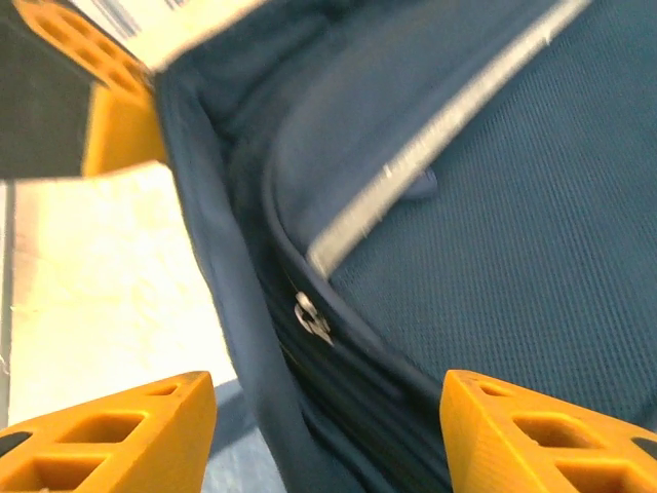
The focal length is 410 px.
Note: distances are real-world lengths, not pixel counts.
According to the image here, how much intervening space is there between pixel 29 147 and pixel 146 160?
0.037 meters

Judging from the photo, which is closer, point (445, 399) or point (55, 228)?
point (445, 399)

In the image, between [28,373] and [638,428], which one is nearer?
[638,428]

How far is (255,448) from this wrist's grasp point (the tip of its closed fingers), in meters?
0.172

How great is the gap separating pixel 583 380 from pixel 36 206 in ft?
1.568

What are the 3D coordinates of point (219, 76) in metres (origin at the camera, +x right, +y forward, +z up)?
(-0.046, 0.172, 0.072)

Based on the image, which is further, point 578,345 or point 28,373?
point 28,373

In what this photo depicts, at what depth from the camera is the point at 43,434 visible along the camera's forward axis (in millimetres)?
64

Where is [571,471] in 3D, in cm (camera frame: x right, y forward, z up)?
(3.6, 5.9, -3.3)

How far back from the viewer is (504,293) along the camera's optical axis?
0.157 metres

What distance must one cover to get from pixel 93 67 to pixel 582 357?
202 millimetres

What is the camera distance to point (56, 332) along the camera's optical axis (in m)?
0.330

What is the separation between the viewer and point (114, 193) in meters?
0.375

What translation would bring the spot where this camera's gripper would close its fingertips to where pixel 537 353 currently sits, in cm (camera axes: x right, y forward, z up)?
(7.6, 5.2, -0.6)

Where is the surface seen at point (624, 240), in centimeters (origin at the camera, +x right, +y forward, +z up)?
(11.6, 15.6, 0.1)

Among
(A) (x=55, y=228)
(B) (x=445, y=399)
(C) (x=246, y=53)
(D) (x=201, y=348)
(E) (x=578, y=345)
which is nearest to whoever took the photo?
(B) (x=445, y=399)

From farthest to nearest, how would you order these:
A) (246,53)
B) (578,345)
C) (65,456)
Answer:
(246,53) → (578,345) → (65,456)

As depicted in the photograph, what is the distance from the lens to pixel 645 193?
16.3cm

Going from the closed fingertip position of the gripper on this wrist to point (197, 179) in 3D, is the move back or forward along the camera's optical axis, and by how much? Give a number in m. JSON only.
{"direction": "forward", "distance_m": 0.041}

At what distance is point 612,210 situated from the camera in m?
0.163

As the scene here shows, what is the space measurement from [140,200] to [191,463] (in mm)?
322

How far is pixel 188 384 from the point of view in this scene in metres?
0.082

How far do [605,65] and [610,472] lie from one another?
0.201 metres

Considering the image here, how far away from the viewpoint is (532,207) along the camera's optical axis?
0.556ft

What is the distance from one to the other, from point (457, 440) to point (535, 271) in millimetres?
96

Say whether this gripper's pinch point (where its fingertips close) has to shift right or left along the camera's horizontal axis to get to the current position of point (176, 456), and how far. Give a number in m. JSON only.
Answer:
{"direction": "left", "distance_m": 0.028}

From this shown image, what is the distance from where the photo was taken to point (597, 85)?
0.190 m
